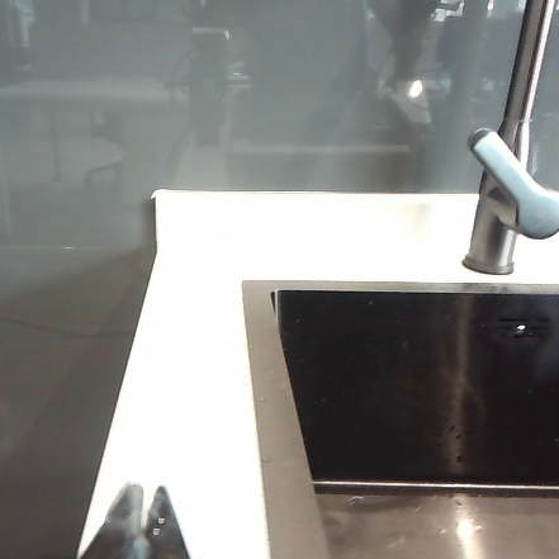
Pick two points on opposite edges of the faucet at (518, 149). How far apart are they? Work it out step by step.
Actual size ≈ 23.9 cm
Endpoints: (512, 270), (526, 3)
Apparent size = sqrt((526 - 512)^2 + (270 - 3)^2) = 267 px
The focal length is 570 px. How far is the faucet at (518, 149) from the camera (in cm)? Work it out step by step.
Depth = focal length * actual size / apparent size = 570 * 23.9 / 267 = 51.0 cm
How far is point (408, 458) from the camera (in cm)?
55.0
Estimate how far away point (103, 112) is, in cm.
60.4
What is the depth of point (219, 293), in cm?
50.6
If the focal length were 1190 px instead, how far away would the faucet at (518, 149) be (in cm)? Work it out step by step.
Depth = focal length * actual size / apparent size = 1190 * 23.9 / 267 = 106.5 cm
